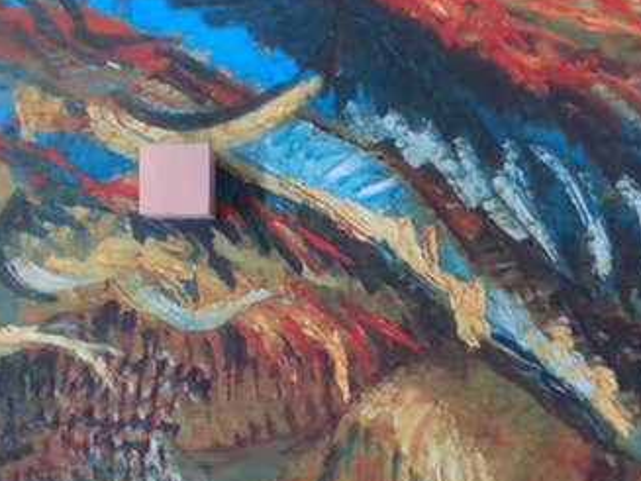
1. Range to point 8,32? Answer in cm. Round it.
approximately 39 cm
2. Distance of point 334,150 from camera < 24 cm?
no
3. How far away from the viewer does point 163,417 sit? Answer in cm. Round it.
approximately 39 cm
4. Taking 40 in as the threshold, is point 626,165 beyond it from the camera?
no
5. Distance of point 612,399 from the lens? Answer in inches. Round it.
approximately 16 in
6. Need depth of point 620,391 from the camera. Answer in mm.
approximately 401 mm
